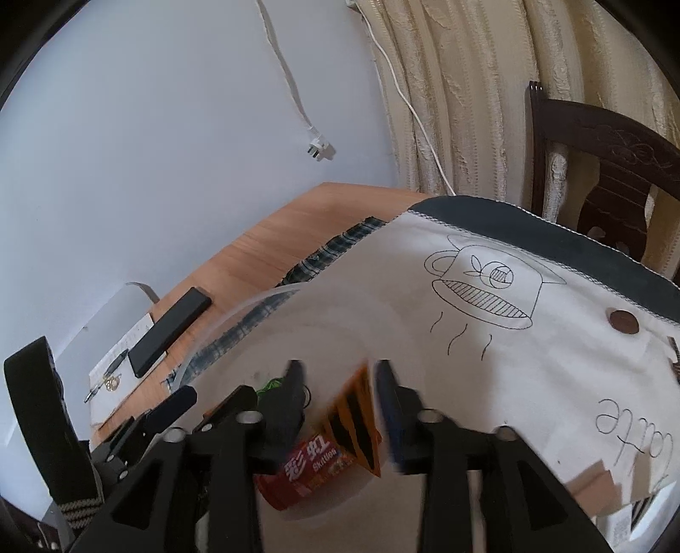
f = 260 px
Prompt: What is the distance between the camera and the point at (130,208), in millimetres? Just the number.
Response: 335

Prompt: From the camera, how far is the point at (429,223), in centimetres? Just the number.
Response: 33.1

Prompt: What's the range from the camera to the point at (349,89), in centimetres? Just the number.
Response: 51.3

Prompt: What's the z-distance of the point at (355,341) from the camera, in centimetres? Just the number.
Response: 23.5

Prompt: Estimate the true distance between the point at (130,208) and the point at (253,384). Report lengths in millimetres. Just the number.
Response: 399

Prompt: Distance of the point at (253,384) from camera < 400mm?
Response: yes

